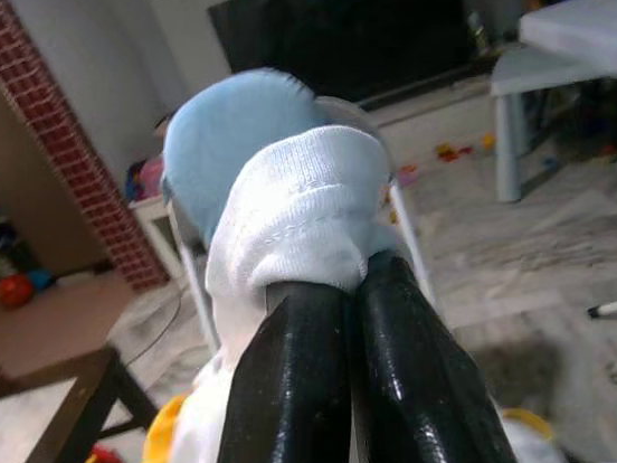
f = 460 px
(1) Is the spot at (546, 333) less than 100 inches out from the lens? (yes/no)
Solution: yes
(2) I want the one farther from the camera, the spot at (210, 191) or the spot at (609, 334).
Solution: the spot at (609, 334)
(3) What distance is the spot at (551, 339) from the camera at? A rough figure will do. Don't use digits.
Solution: forty-two inches
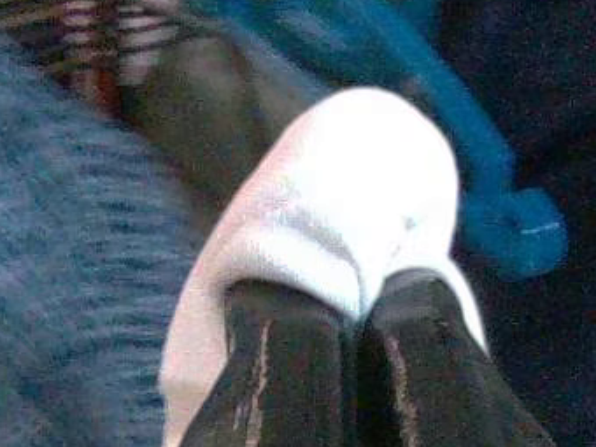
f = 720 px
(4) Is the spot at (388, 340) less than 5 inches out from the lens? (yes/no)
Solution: yes
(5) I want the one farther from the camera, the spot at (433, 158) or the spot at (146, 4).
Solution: the spot at (146, 4)
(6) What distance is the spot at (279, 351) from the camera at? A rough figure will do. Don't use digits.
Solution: three inches
